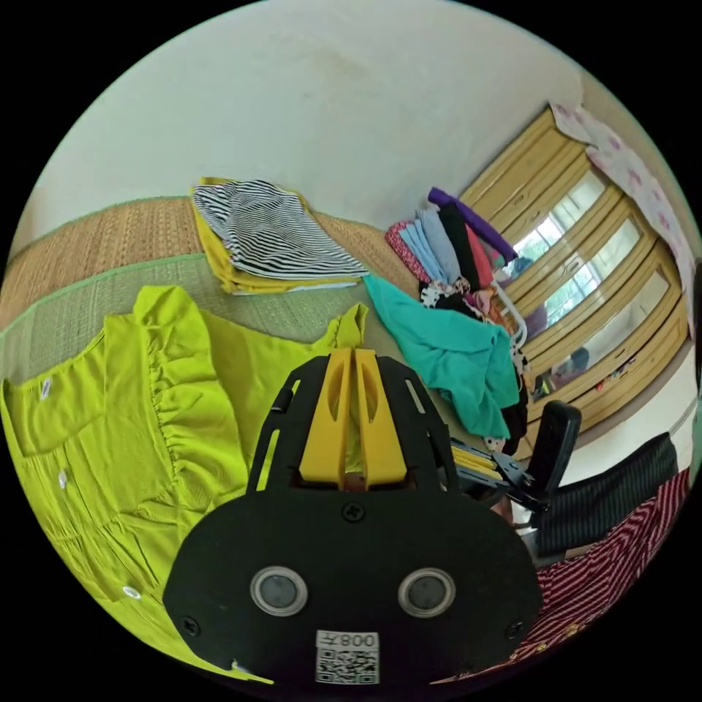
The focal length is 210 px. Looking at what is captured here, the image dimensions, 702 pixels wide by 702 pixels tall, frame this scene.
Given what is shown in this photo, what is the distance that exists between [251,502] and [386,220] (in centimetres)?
120.6

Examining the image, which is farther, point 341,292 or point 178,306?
point 341,292

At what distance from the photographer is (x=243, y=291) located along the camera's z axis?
29.3cm

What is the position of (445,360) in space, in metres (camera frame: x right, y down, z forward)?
(0.240, 0.007, 0.500)

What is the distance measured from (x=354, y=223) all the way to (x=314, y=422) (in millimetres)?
948

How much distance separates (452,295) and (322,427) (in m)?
0.751

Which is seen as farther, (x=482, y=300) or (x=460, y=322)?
(x=482, y=300)

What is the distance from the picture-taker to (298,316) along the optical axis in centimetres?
36.1

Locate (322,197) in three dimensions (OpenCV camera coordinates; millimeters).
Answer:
(-118, -622, 647)

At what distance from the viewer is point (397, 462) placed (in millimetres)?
65

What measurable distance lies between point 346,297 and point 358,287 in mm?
67

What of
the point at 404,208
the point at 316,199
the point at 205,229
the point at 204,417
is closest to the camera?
the point at 204,417

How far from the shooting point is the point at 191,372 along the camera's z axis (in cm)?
19.3

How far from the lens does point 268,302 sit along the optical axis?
33.1 cm

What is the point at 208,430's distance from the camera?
183 millimetres

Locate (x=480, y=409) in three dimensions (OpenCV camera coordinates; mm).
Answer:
(331, 136, 460)

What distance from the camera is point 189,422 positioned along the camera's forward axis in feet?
0.573

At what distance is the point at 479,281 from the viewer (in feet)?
2.742

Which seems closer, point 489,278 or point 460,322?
point 460,322

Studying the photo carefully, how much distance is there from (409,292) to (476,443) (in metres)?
0.522

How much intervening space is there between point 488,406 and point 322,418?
0.530 metres

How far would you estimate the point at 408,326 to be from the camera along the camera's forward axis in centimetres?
52.3

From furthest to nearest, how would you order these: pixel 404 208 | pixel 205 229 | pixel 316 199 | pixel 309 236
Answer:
1. pixel 404 208
2. pixel 316 199
3. pixel 309 236
4. pixel 205 229
